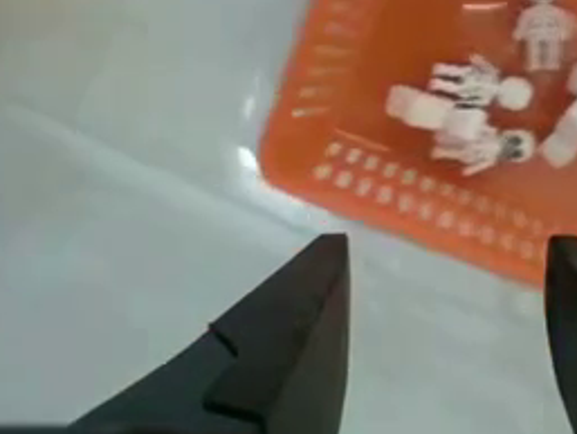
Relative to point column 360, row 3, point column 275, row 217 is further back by four centimetres.
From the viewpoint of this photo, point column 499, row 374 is twenty-eight centimetres away.
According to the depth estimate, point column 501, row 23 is twenty-five centimetres from the camera.
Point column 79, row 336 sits thirty centimetres from the camera.
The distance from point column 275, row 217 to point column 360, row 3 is nine centimetres.
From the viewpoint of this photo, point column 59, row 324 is thirty-one centimetres away.
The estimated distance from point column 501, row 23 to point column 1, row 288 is twenty-two centimetres.
